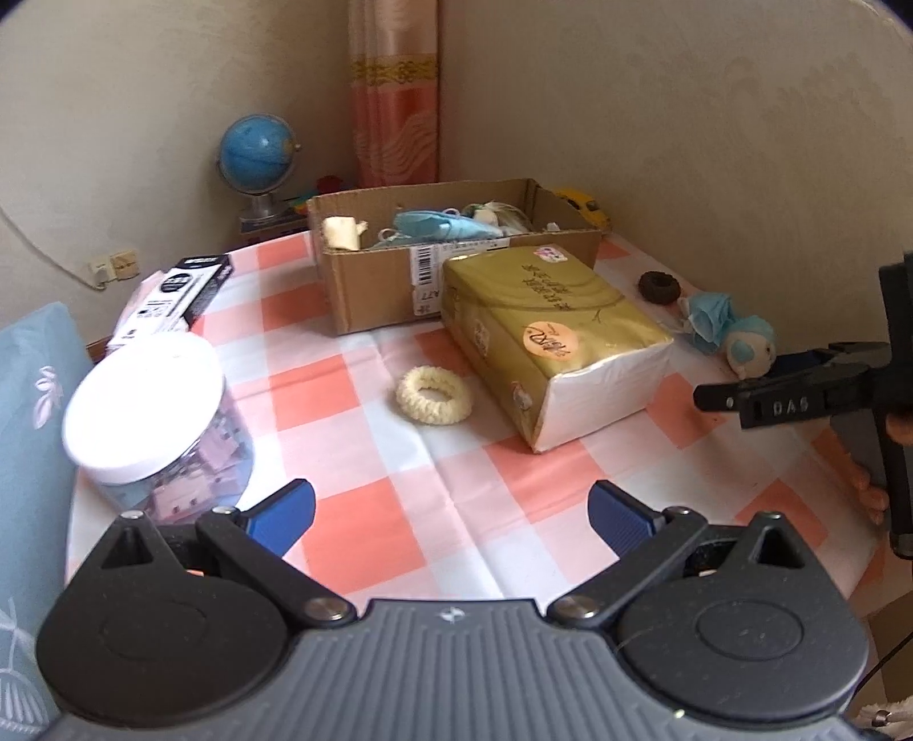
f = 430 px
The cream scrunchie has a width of 4.9 centimeters.
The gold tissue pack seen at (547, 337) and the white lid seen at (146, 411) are 20.5 centimeters apart.
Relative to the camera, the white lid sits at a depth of 16.4 centimeters.
